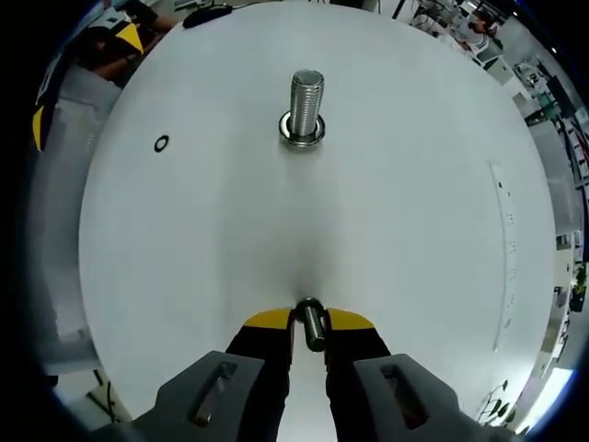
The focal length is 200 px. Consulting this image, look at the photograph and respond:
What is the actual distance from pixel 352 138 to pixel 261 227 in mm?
106

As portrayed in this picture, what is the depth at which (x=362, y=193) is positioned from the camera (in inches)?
5.75

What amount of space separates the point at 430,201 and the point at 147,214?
25.3 centimetres

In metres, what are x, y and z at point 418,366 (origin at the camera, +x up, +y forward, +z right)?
(-0.051, 0.046, 0.042)

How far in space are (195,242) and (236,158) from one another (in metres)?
0.073

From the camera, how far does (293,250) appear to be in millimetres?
136

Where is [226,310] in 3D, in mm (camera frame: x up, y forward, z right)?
(-63, 126, -54)

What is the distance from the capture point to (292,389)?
0.386 feet

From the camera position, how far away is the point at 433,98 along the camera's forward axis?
178 mm

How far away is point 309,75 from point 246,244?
11.8cm

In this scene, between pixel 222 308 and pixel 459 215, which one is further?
pixel 459 215

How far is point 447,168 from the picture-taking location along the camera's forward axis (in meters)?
0.159

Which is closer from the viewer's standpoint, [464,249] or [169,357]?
[169,357]

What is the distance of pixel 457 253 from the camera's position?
0.476ft

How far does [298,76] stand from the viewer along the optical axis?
0.282 feet

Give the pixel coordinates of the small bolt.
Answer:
(312,328)

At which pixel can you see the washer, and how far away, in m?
(160,145), 0.142 m

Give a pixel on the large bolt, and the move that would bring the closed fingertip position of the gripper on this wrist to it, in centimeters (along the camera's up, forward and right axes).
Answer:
(306, 105), offset (13.3, -2.4, -0.1)

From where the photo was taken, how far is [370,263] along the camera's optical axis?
138 millimetres
